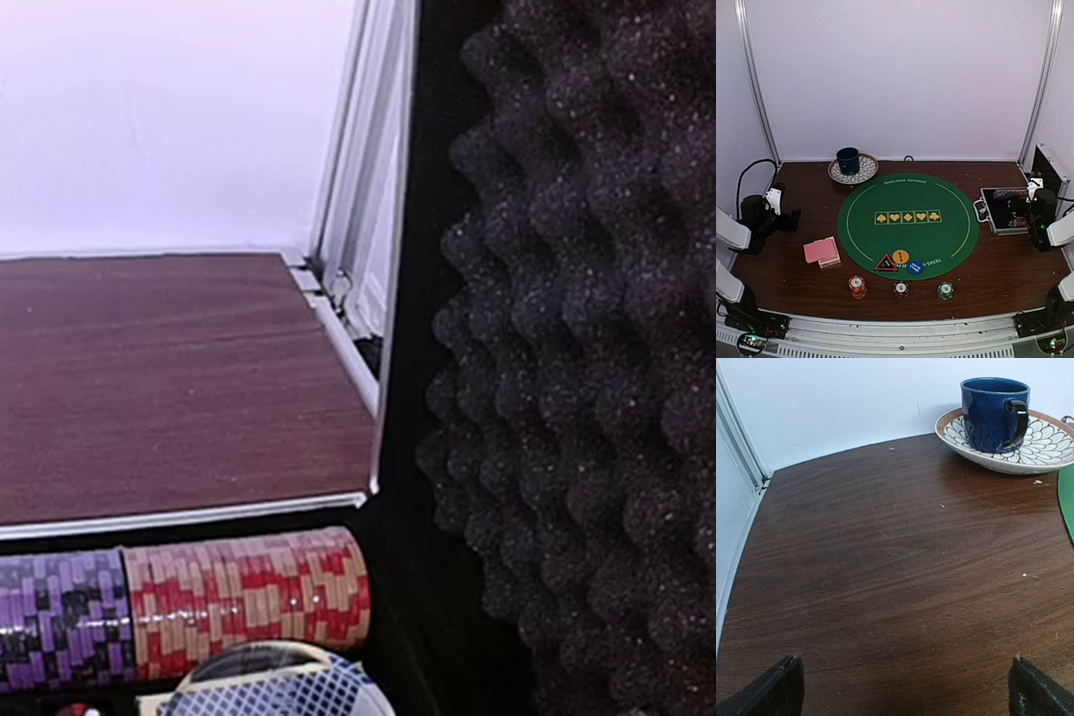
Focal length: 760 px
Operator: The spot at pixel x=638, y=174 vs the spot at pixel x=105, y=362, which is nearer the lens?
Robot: The spot at pixel x=638, y=174 is nearer the lens.
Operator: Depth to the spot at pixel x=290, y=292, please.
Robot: Its depth is about 16.5 in.
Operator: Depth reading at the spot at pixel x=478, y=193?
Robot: Maybe 6.4 in.
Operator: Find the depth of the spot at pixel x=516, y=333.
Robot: Maybe 6.4 in.
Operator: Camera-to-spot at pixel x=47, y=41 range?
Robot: Somewhere near 13.4 in.
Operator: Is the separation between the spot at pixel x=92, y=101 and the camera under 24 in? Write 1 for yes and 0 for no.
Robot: 1
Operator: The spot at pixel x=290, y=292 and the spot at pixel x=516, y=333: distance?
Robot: 10.6 in
